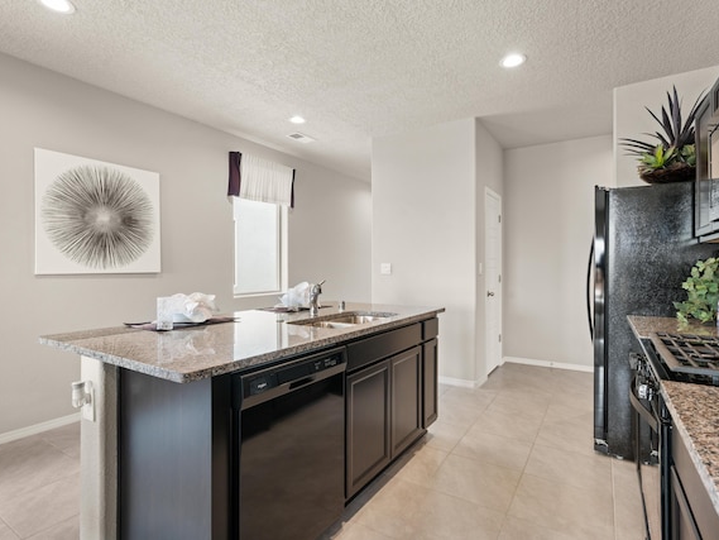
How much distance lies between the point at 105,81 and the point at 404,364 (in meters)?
3.27

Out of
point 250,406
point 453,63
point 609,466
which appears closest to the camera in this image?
point 250,406

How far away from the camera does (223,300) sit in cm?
438

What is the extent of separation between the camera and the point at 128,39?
2.61 m

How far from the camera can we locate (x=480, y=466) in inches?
95.7

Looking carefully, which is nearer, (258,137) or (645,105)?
(645,105)

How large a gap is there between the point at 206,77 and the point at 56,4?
102cm

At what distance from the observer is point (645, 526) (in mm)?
1716

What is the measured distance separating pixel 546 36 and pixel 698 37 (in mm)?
1013

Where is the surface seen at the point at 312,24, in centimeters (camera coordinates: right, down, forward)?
(-29, -154, 244)

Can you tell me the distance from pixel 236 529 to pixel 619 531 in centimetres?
174

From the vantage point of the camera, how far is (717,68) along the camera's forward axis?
114 inches

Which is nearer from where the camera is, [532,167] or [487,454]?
[487,454]

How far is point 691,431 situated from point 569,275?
4293 mm

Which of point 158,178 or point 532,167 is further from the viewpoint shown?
point 532,167

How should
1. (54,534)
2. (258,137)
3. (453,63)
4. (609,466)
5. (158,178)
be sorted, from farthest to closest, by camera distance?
(258,137) → (158,178) → (453,63) → (609,466) → (54,534)

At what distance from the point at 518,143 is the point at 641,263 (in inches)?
114

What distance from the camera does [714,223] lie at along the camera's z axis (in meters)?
1.65

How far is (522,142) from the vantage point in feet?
15.5

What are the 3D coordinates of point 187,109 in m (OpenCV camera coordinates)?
(-1.65, -1.54, 3.77)

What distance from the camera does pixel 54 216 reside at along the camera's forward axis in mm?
3033

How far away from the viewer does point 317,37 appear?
2.58 meters

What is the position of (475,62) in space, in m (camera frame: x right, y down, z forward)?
(0.87, -1.54, 2.88)
